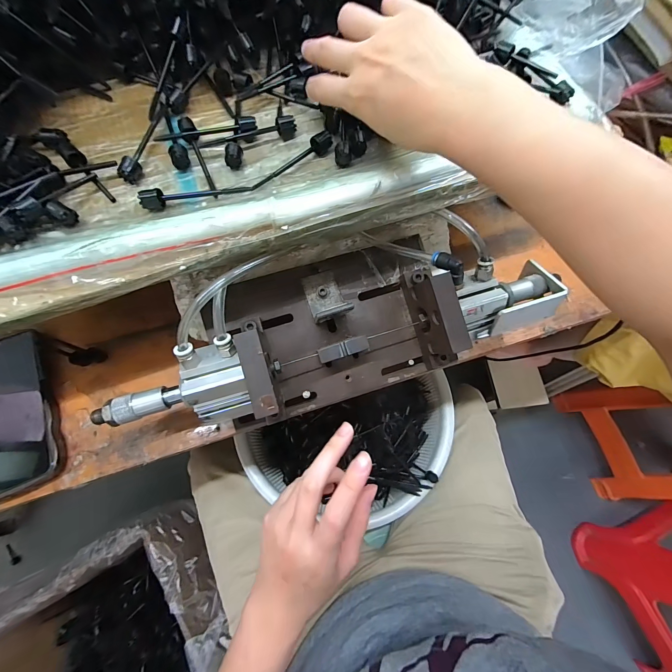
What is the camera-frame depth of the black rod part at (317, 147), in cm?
26.3
